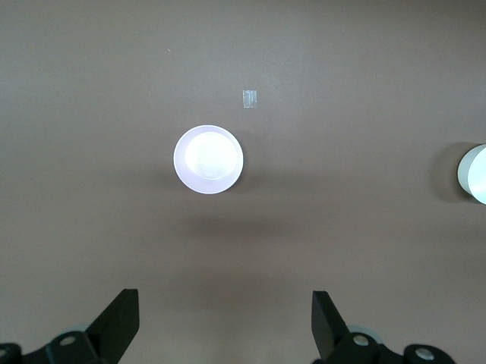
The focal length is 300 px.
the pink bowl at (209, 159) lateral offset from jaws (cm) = left by 5.7
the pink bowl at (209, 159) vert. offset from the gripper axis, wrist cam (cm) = up by 7.6
